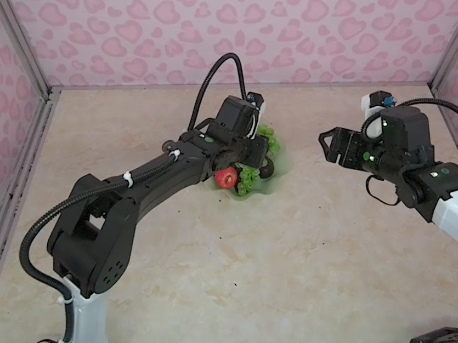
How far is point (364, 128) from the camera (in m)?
0.703
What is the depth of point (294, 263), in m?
0.894
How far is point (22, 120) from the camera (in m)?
1.164
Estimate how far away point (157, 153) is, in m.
1.092
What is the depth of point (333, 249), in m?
0.915
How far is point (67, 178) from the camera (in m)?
1.039
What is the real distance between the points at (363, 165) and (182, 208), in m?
0.447
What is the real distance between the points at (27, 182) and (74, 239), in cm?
61.5
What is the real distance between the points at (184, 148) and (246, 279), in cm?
38.1
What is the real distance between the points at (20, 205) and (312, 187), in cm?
71.9
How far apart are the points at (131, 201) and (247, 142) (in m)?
0.347
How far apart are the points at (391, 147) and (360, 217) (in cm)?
38.2
